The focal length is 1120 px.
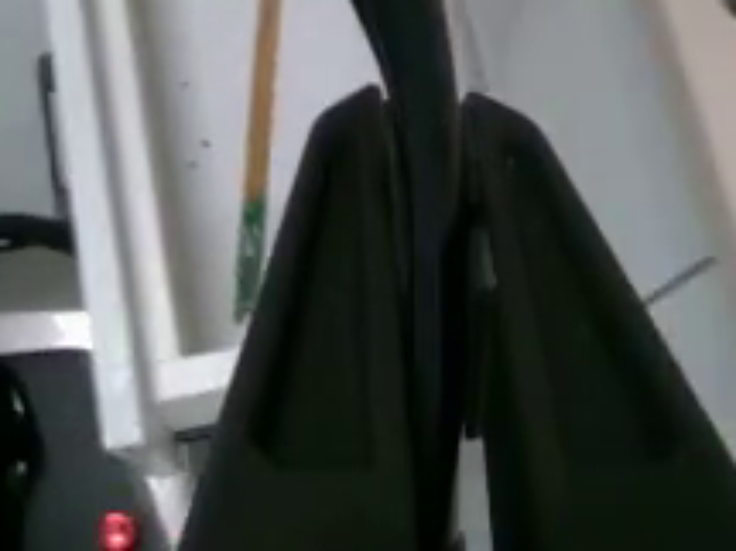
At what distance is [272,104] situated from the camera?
0.677m

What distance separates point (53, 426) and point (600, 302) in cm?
72.1

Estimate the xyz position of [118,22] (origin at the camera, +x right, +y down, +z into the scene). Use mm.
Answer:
(-129, -129, 556)

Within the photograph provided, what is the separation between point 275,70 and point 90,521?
329 mm

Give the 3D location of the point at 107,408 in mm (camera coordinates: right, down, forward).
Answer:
(-112, 57, 480)

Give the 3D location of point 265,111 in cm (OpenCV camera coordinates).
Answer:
(-6.5, -10.1, 67.7)

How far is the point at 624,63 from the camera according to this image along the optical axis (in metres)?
0.326

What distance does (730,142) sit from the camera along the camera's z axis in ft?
0.837

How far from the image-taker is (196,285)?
26.08 inches

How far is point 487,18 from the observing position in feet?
1.528

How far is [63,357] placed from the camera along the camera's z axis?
0.775 m

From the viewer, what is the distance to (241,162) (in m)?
0.673

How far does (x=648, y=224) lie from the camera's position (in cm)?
33.3

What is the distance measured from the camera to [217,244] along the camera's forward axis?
666 mm
